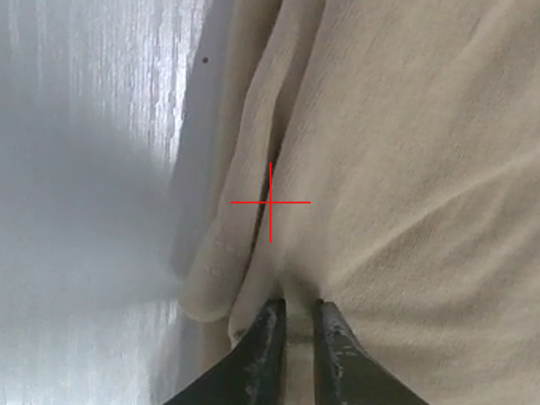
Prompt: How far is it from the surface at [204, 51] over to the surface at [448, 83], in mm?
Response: Roughly 60 millimeters.

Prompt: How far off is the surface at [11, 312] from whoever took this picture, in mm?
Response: Roughly 128 millimeters.

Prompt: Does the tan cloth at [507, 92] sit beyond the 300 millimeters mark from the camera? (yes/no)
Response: No.

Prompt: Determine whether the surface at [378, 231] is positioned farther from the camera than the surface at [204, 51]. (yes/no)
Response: Yes.

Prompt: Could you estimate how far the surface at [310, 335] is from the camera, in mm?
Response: Roughly 151 millimeters.

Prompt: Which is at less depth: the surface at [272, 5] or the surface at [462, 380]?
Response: The surface at [272, 5].

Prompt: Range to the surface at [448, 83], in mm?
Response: Roughly 148 millimeters.

